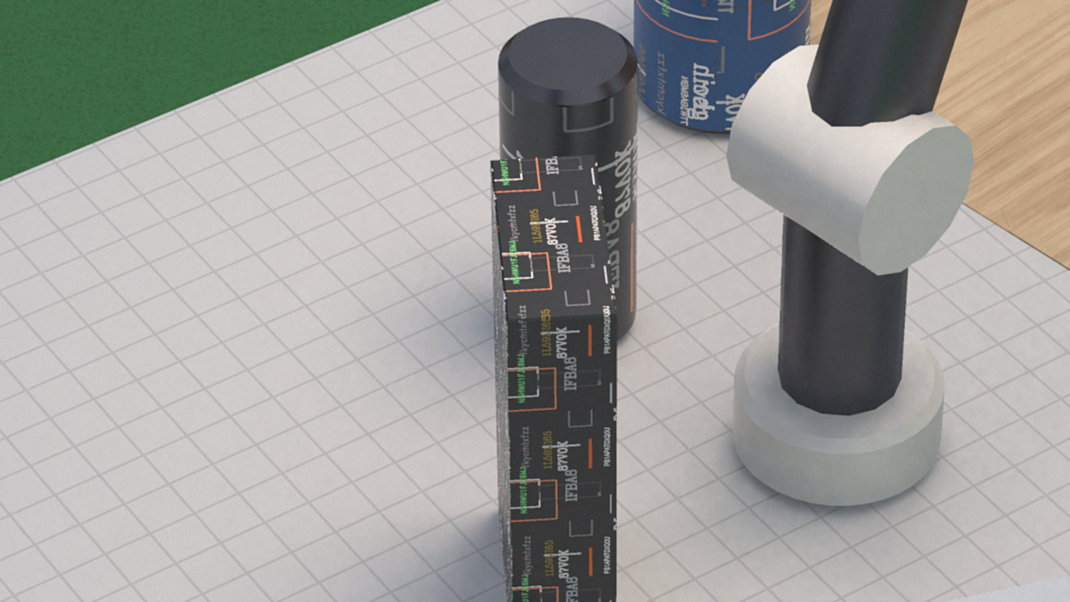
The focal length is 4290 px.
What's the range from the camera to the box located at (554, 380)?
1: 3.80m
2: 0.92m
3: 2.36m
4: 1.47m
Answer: 4: 1.47m
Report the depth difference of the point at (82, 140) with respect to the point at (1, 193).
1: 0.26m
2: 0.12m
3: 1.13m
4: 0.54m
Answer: 3: 1.13m
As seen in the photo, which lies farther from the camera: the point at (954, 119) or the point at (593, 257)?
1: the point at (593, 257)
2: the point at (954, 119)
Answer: 2: the point at (954, 119)
